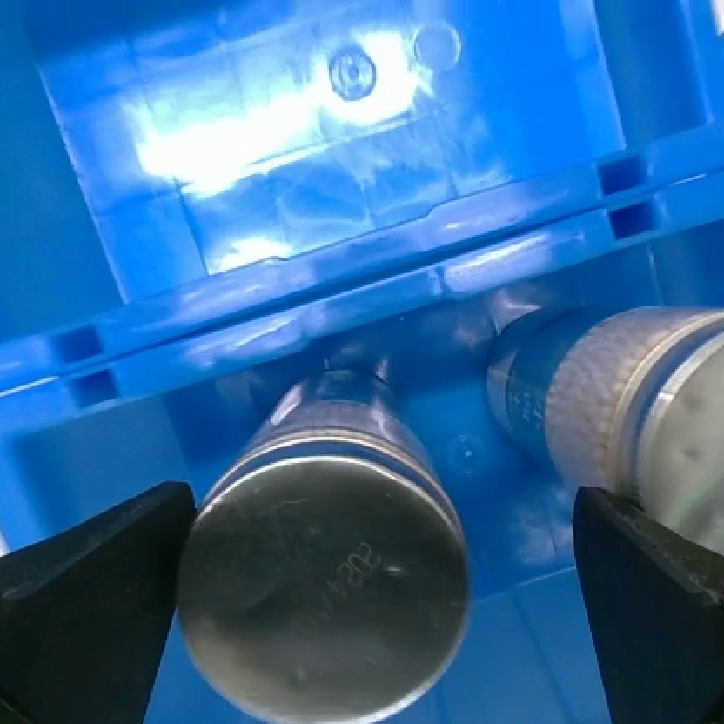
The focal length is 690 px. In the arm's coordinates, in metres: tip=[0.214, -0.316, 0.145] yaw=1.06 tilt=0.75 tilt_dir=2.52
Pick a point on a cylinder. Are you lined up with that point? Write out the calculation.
Cylinder: at (322, 582)
Going straight down, the gripper lands at: (380, 501)
Error right in the image ~ -0.011 m
Error up in the image ~ -0.006 m
Image right, in the arm's axes = (cos(yaw), sin(yaw)) = (cos(1.06), sin(1.06)) = (0.489, 0.872)
Image up, in the arm's axes = (-sin(yaw), cos(yaw)) = (-0.872, 0.489)
Move = error right * image right + error up * image up = -0.011 * (0.489, 0.872) + (-0.006) * (-0.872, 0.489) = (0.000, -0.013) m
Goal = tip + move = (0.214, -0.316) + (0.000, -0.013) = (0.214, -0.329) m
Distance to move = sqrt(0.000**2 + (-0.013)**2) = 0.013 m
Lined up (within 0.02 m)? 0.013 < 0.02, so yes
